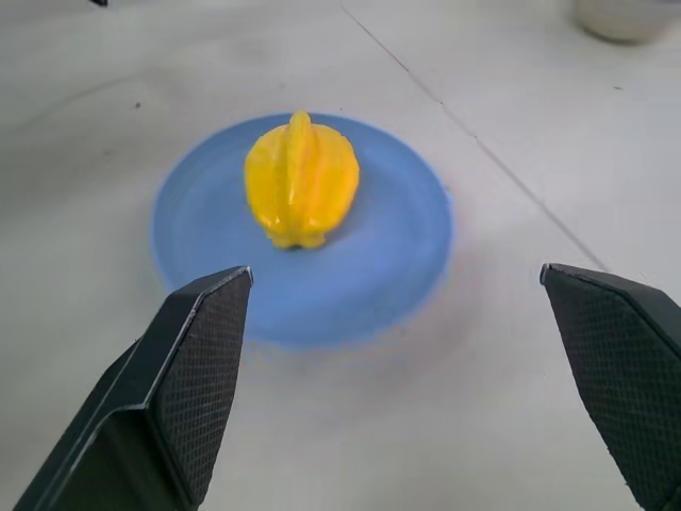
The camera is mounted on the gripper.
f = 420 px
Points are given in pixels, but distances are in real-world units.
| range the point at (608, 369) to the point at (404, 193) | 24 centimeters. |
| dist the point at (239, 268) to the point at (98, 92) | 36 centimeters. |
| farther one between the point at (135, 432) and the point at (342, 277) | The point at (342, 277). |
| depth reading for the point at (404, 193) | 31 centimeters. |
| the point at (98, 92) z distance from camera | 37 centimeters. |
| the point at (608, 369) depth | 8 centimeters. |
